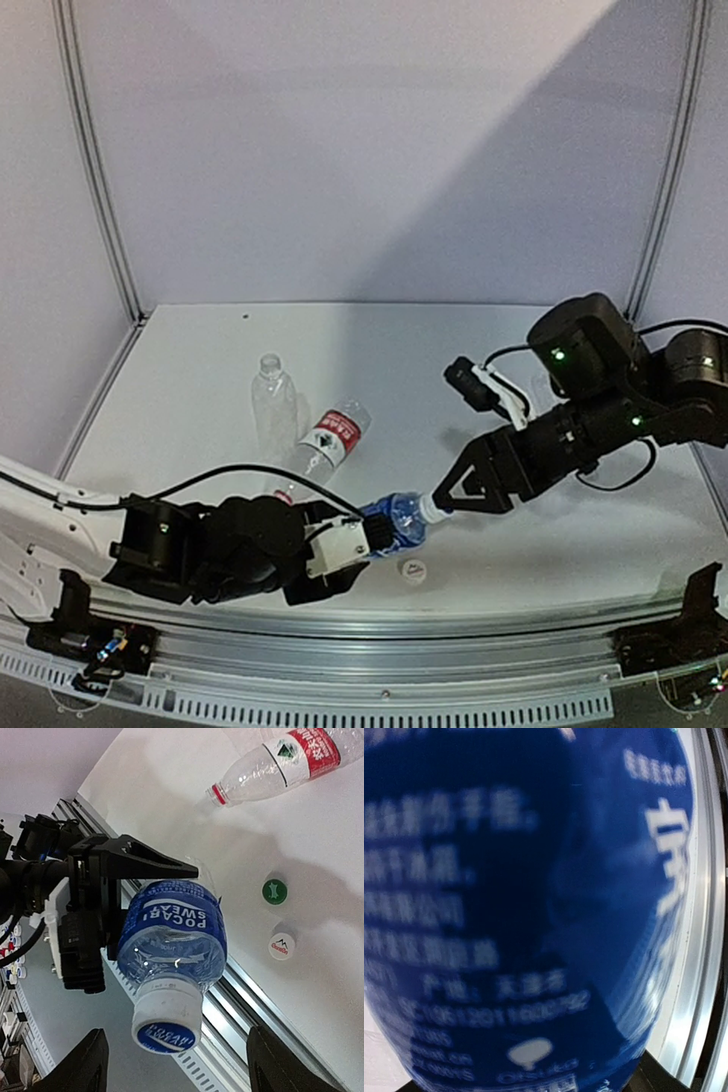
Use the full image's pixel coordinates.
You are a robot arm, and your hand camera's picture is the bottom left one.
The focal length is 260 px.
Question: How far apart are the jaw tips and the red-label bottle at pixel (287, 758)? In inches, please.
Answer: About 12.2 inches.

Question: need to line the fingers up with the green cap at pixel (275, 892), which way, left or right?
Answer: Right.

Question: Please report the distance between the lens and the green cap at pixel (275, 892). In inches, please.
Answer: About 11.3 inches.

